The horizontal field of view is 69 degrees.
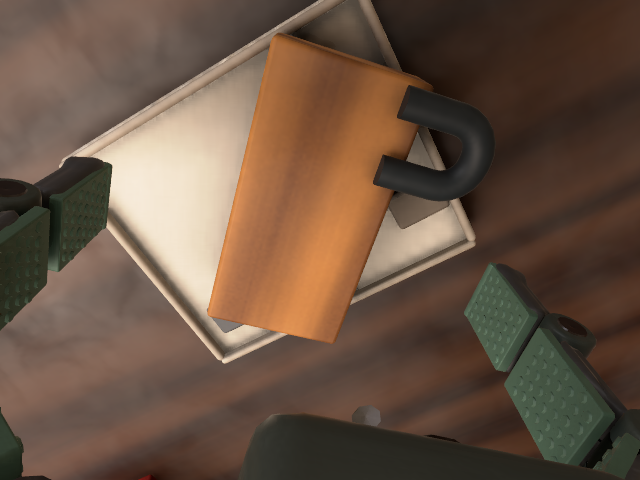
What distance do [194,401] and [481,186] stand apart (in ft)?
0.69

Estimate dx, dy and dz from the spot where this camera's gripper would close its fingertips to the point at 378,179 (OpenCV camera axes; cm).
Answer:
(2.8, -2.4, 0.2)

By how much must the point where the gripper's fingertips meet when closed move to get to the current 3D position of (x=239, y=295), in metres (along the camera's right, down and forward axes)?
(-0.029, 0.022, 0.031)

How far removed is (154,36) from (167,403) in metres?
0.21

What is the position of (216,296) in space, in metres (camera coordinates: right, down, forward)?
(-0.045, 0.024, 0.203)

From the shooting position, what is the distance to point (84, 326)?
26.4 cm

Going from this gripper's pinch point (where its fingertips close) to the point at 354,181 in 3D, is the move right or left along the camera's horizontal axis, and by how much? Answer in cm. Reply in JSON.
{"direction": "right", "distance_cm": 1.9}

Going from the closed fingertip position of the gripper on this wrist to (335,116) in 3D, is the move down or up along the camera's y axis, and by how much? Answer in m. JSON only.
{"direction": "up", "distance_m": 0.046}

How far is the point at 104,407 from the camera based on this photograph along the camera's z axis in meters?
0.29

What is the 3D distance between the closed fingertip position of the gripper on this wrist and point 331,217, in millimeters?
22

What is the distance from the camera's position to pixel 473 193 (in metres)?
0.24

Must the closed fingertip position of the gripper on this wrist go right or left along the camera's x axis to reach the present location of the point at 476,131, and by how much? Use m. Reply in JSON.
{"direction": "right", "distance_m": 0.062}

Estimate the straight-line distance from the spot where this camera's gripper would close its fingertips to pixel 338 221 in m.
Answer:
0.02

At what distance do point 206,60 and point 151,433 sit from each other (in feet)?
0.76

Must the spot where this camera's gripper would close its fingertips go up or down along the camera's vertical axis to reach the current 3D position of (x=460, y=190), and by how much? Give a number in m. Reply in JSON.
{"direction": "up", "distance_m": 0.020}

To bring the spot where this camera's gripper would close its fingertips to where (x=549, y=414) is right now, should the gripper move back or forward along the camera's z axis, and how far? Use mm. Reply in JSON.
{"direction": "back", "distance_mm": 45}

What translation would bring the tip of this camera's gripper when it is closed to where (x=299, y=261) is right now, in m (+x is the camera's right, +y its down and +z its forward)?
(-0.002, 0.007, 0.024)

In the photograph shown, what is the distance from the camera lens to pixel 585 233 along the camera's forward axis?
0.25 meters

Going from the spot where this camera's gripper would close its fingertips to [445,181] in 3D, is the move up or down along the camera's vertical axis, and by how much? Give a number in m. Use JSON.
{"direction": "up", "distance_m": 0.023}

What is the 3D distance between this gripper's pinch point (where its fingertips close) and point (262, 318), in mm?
53
